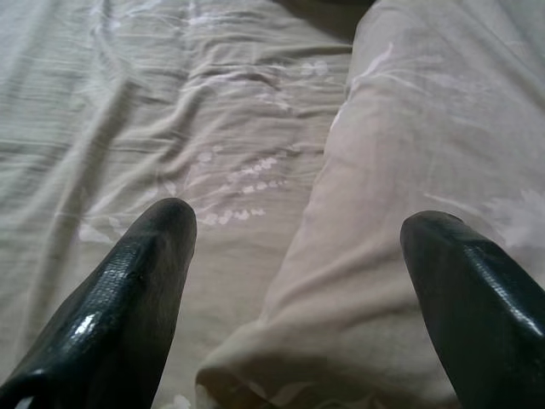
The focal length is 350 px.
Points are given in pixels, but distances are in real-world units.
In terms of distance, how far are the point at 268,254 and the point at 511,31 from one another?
35.7 cm

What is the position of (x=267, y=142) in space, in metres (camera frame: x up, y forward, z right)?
(0.072, 0.415, -0.008)

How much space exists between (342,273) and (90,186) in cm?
28.2

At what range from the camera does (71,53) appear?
473 mm

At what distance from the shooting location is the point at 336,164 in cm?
29.8

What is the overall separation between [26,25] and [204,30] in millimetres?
253

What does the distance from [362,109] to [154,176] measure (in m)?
0.229

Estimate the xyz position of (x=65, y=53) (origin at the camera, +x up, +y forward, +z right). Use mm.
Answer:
(207, 472, -290)

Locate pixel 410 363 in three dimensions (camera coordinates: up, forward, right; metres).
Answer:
(-0.088, 0.186, 0.075)

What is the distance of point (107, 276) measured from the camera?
0.205 ft

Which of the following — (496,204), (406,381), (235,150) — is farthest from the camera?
(235,150)

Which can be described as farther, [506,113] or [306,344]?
[506,113]

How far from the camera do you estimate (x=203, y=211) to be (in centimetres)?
35.4

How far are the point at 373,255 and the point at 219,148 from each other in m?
0.245

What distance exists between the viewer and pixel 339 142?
0.322 metres

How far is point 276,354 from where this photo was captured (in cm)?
20.1

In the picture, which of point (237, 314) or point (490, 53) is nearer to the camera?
point (237, 314)

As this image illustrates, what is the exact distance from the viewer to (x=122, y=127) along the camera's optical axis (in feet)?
1.332

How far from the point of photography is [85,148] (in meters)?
0.383

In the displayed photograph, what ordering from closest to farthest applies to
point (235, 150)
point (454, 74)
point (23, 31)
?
1. point (454, 74)
2. point (235, 150)
3. point (23, 31)

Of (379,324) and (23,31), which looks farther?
(23,31)

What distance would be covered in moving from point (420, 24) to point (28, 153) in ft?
1.523

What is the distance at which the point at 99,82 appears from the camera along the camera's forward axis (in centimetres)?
44.7
